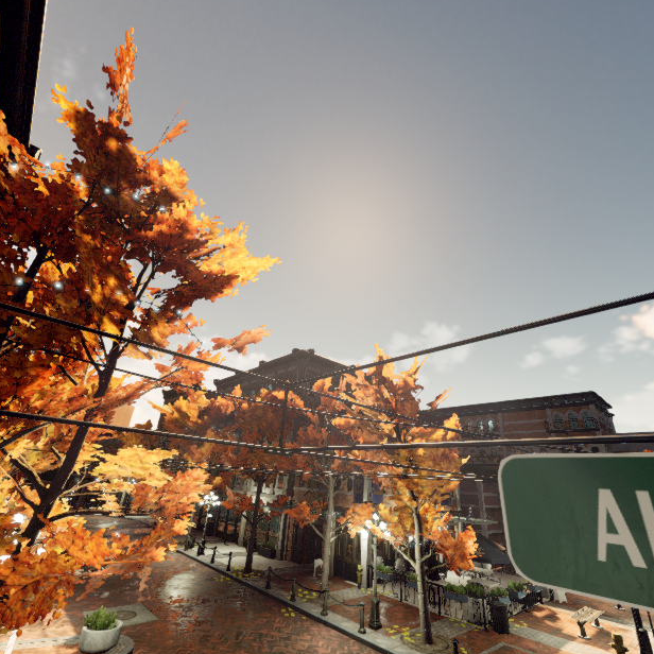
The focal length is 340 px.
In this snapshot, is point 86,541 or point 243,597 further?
point 243,597

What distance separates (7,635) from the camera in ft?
34.8

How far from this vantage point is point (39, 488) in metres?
5.36

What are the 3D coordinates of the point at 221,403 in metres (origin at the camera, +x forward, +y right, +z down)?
(21.52, -6.66, 4.86)

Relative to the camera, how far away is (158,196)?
6159 mm

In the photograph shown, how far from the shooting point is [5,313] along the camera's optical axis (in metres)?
4.38

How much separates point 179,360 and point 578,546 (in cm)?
660

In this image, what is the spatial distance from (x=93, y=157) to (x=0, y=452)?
4.87 meters

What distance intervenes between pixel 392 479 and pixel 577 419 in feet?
73.4

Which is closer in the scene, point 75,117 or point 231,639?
point 75,117

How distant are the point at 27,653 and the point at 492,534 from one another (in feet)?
87.2

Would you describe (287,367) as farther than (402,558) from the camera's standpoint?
Yes

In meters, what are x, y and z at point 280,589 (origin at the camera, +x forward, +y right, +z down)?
(16.22, -2.19, 12.47)

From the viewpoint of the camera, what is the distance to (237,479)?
97.2 ft

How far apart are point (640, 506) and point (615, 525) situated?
4.3 inches

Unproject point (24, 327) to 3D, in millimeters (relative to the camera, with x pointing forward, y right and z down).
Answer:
(4487, -3955, 7)

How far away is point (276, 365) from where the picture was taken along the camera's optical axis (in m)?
30.0

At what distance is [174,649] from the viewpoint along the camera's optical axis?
10.4 meters

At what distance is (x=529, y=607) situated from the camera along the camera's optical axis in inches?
619

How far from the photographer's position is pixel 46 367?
4.71m

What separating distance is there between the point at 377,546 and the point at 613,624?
1105 cm

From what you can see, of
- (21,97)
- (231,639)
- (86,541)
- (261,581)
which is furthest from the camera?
(261,581)

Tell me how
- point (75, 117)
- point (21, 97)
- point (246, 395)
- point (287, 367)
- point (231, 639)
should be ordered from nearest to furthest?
point (75, 117) < point (21, 97) < point (231, 639) < point (287, 367) < point (246, 395)
